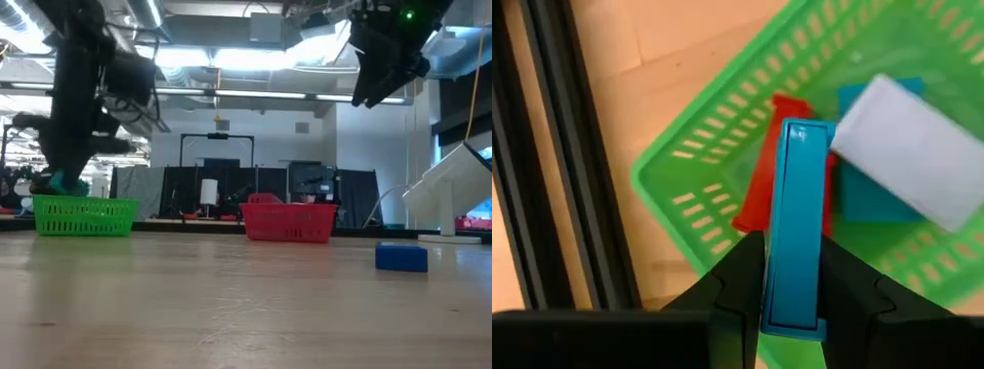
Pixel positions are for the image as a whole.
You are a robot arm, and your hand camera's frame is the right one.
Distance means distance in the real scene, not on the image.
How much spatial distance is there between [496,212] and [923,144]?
272 millimetres

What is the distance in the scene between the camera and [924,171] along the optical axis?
0.419 ft

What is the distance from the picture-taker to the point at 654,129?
0.668 ft

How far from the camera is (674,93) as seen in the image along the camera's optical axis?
0.648ft

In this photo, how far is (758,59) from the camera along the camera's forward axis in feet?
0.42

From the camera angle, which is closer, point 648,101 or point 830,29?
point 830,29

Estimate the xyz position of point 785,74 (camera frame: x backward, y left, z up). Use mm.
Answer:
(-147, -21, 49)

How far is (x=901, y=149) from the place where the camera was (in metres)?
0.13

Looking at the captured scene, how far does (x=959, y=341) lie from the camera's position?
0.116 ft

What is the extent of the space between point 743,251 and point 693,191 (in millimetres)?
81

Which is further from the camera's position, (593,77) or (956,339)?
(593,77)

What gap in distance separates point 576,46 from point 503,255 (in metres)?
0.16

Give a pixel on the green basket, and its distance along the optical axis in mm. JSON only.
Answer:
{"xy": [729, 153], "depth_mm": 178}

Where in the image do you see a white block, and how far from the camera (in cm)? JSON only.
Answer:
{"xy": [924, 153], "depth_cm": 12.7}

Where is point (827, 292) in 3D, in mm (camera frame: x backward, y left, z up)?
(-79, -21, -26)

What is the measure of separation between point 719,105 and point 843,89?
58 mm

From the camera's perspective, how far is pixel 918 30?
151 mm

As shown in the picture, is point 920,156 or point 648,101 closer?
point 920,156

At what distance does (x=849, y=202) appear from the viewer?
0.15m
